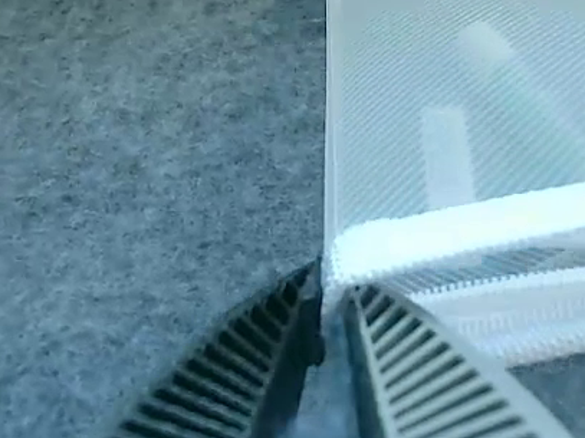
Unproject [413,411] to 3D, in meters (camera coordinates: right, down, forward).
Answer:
(0.017, 0.027, 0.090)

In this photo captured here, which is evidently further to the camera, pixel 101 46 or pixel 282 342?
pixel 101 46

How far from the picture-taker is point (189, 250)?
0.229 m

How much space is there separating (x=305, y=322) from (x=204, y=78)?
174mm

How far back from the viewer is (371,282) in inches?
4.85

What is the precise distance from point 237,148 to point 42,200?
73mm

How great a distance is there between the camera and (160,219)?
237mm

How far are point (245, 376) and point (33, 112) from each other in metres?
0.205

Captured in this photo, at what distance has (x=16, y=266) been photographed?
9.18 inches

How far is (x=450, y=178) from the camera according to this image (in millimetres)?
204

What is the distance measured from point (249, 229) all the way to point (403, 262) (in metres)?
0.112

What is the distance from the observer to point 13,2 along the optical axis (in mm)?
307

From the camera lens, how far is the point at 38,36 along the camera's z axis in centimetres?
29.3

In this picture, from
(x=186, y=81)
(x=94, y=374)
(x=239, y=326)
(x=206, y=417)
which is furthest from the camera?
(x=186, y=81)

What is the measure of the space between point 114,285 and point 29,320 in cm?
2.8

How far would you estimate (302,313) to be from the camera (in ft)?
0.388

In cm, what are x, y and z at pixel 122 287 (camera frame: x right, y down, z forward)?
(-5.6, 2.3, 22.4)

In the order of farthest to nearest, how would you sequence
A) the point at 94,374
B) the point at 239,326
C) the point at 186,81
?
the point at 186,81, the point at 94,374, the point at 239,326

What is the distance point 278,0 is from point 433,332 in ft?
0.722

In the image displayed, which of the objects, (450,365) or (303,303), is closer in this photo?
(450,365)

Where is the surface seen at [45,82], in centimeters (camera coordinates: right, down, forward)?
(-10.2, -5.7, 27.8)

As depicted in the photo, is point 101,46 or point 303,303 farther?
point 101,46

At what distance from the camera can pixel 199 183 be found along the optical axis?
243 mm
